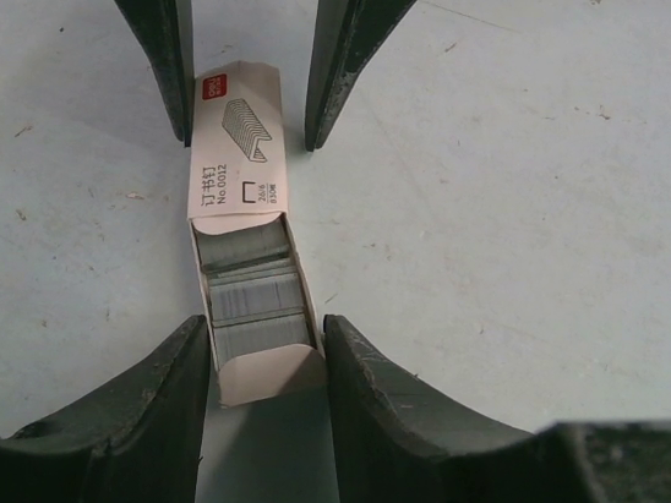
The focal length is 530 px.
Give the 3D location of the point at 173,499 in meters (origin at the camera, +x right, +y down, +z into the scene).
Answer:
(-0.028, 0.043, 0.087)

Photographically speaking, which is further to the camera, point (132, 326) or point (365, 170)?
point (365, 170)

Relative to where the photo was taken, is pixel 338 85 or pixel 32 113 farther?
pixel 32 113

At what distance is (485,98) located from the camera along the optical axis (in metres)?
0.197

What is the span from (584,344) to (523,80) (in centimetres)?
9.9

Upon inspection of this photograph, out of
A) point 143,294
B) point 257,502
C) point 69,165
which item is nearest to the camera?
point 257,502

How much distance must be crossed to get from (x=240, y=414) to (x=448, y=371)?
0.059 m

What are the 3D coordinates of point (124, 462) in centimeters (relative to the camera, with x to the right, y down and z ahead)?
(-2.5, 2.5, 5.8)

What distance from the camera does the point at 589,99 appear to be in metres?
0.198

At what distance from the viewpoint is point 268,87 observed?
165 mm

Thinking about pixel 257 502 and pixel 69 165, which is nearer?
pixel 257 502

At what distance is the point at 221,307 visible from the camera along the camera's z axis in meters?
0.143

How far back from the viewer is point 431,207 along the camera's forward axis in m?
0.175

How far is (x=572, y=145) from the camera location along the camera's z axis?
0.188 m

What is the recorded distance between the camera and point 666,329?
0.524 feet

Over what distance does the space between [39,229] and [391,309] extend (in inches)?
4.64

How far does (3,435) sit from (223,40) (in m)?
0.161

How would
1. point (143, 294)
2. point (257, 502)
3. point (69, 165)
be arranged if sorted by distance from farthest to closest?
point (69, 165)
point (143, 294)
point (257, 502)

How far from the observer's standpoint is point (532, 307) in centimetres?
16.1

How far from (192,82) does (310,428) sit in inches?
4.14

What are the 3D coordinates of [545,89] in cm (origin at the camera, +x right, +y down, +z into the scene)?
(7.4, -5.8, 20.0)

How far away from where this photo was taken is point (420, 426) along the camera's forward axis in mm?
73

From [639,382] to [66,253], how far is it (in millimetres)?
173
